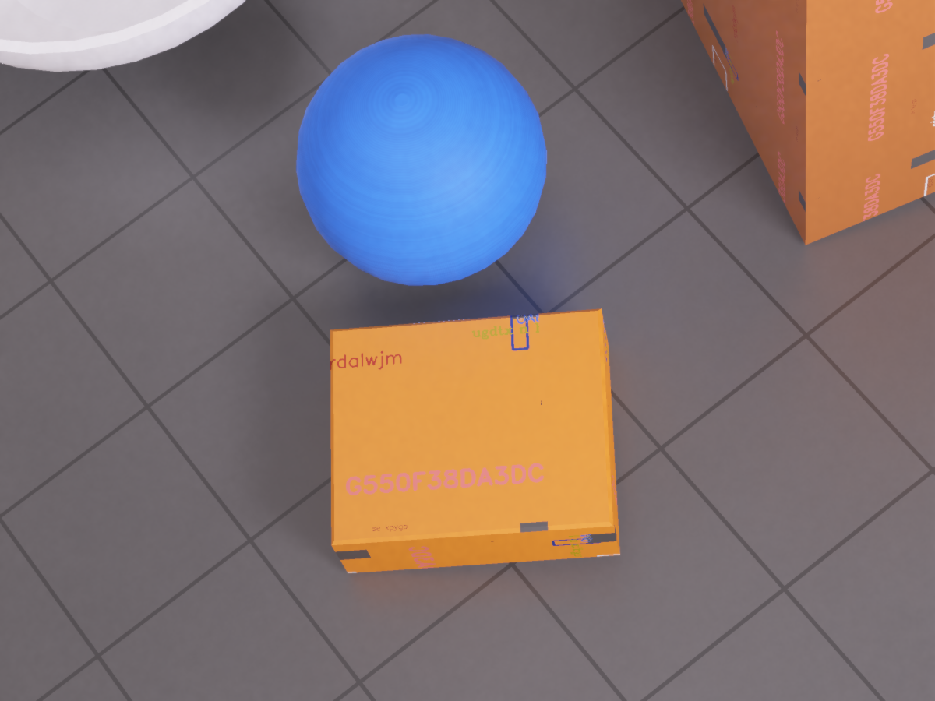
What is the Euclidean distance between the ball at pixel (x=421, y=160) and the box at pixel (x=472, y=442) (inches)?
2.5 inches.
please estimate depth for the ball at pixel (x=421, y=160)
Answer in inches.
19.6 inches.
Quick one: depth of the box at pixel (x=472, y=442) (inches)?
19.9 inches.
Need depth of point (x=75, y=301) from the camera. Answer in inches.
21.9 inches.
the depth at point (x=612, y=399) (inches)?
20.8 inches.
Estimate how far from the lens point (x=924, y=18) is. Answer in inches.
18.2 inches.
